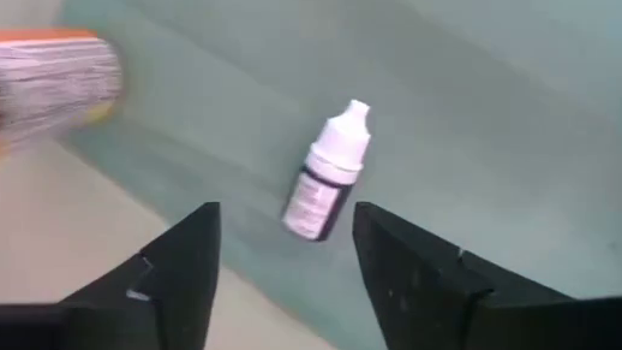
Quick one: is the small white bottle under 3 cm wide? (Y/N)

Y

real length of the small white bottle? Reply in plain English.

around 5.1 cm

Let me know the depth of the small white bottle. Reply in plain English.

Estimated at 12.9 cm.

